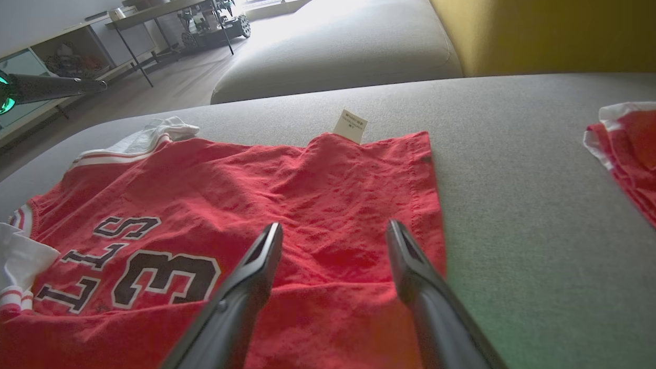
Operator: For this image, determine the depth of pixel (485, 27). No need to be exact.
Robot: around 17 in
Operator: Say the depth of pixel (147, 30). No need to be exact.
Robot: around 95 in
Operator: Give me the depth of pixel (138, 28). No need to be exact.
Robot: around 92 in
Operator: what is distance of pixel (502, 227) to the camera
No need to be exact.
Robot: around 6 in
Operator: From where this photo was taken, how far away is pixel (379, 277)? No need to be exact.
Robot: around 5 in
Operator: i need the depth for pixel (160, 44)
No need to be exact.
Robot: around 102 in
Operator: what is distance of pixel (186, 319) to the camera
No need to be exact.
Robot: around 5 in
